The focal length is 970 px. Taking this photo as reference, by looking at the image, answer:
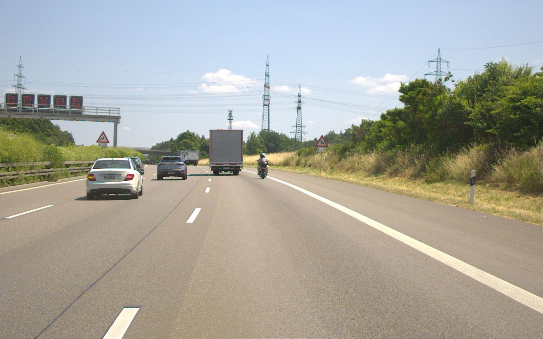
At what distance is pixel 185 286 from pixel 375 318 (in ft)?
9.36

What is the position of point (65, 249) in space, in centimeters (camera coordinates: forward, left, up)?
(1553, 328, -133)

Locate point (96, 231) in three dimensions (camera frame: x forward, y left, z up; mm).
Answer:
(19222, 3436, -1298)

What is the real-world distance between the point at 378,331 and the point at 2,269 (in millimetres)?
6337

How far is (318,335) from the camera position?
323 inches

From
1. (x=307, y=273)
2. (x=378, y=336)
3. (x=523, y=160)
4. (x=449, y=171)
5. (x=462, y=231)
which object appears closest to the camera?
(x=378, y=336)

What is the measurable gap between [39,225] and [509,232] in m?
9.93

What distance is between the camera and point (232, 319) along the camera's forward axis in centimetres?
905

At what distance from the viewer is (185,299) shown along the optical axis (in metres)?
10.3

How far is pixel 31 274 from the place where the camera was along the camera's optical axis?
1232 cm

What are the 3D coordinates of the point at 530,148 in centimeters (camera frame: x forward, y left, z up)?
(3716, -1002, 69)

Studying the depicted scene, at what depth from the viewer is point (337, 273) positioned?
12.4 meters

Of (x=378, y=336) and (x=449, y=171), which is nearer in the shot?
(x=378, y=336)

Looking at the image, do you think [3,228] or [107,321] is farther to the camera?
[3,228]

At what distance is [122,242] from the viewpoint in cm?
1680

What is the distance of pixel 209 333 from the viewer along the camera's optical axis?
326 inches

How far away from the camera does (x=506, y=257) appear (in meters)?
14.5

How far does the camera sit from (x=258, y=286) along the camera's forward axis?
11.3 metres

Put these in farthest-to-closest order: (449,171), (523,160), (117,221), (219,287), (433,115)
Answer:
(433,115), (449,171), (523,160), (117,221), (219,287)

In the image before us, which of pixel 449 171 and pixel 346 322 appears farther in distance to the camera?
pixel 449 171

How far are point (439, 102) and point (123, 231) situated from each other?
4085 cm

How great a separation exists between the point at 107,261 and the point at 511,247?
21.9ft

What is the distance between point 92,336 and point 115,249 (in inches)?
292
